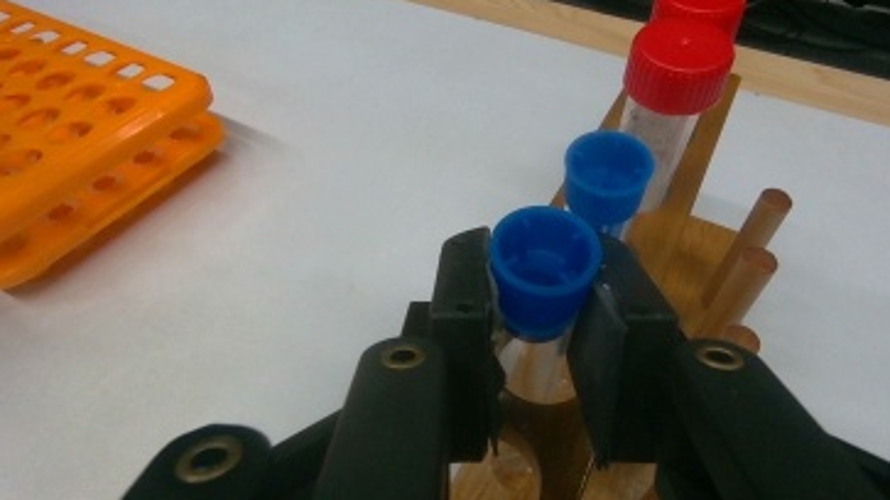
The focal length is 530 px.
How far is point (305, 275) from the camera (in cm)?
23.6
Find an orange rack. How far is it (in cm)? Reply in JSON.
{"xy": [87, 121], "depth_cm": 23.4}
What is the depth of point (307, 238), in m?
0.251
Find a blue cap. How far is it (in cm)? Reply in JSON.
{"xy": [545, 246], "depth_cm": 9.2}
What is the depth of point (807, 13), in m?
1.698
